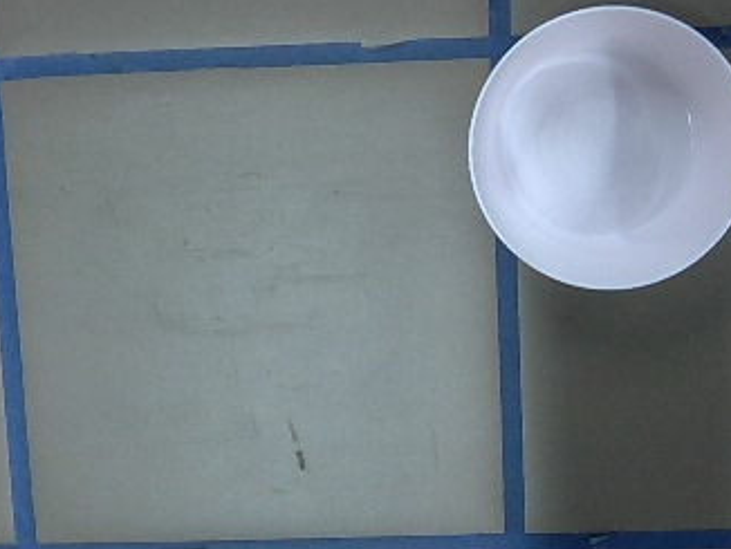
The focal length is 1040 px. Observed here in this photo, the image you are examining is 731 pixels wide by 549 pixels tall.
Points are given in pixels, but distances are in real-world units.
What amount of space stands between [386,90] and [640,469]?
0.21m

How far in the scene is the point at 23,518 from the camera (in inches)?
20.98

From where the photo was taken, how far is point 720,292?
18.65 inches

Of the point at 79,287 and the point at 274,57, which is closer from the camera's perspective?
the point at 274,57

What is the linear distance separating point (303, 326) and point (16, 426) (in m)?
0.15

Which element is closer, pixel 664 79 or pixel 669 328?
pixel 664 79

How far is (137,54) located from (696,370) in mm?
298

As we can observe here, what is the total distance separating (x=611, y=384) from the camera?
0.49 m

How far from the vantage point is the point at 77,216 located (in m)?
0.50

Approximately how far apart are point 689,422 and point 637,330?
0.05 metres

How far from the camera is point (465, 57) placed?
466 millimetres

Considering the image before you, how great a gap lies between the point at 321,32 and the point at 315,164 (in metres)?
0.06

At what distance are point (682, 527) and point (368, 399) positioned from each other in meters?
0.16

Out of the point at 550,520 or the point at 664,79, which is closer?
the point at 664,79

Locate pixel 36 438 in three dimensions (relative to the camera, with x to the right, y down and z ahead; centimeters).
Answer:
(-15.8, 7.8, 52.4)

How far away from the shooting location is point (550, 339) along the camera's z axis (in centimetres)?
48.7

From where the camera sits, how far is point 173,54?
48.0 centimetres

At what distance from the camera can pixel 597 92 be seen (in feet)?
1.51

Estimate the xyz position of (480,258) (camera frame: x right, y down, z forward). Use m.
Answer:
(0.054, -0.007, 0.483)

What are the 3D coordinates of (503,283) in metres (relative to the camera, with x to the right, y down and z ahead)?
(0.064, 0.004, 0.484)

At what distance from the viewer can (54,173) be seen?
19.58 inches
